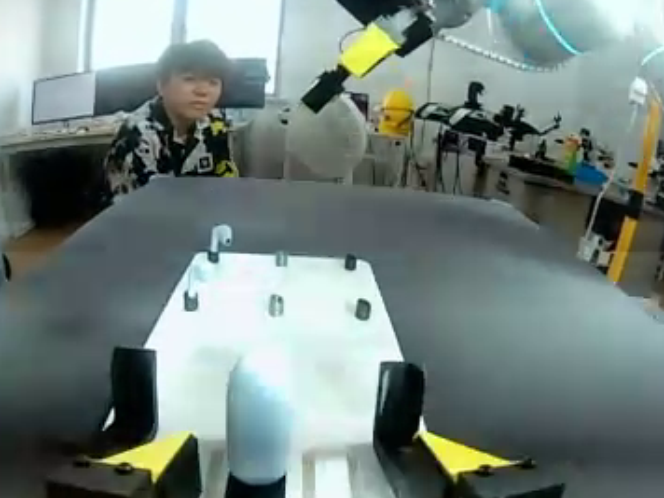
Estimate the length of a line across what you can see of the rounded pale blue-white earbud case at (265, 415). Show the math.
Physical size ~ 2.2 cm
Edge pixels: (226, 415), (293, 415)
Size in pixels = 293 - 226 = 67 px
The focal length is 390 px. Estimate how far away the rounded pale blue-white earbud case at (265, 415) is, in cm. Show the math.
Depth = focal length * physical size / size in pixels = 390 * 2.2 / 67 = 12.8 cm
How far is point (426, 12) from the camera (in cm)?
24.0
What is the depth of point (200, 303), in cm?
27.5
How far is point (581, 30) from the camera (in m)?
0.267
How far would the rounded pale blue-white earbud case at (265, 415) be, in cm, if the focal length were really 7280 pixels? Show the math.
Depth = focal length * physical size / size in pixels = 7280 * 2.2 / 67 = 239.0 cm
